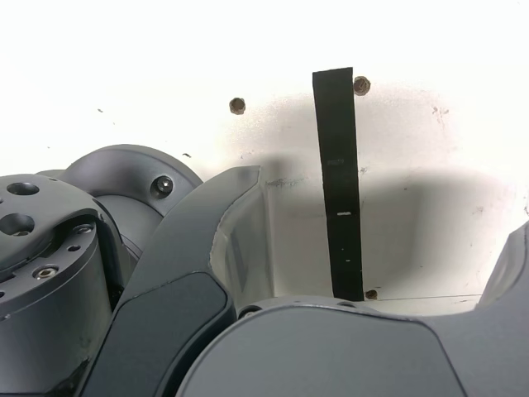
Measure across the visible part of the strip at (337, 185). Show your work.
True size: about 2.0 cm
Opposite edges: (323, 186), (358, 184)
Size in pixels = sqrt((358 - 323)^2 + (186 - 184)^2) = 35 px
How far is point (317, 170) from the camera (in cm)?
18.3
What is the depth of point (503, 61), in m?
0.152
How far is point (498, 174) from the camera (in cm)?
17.5
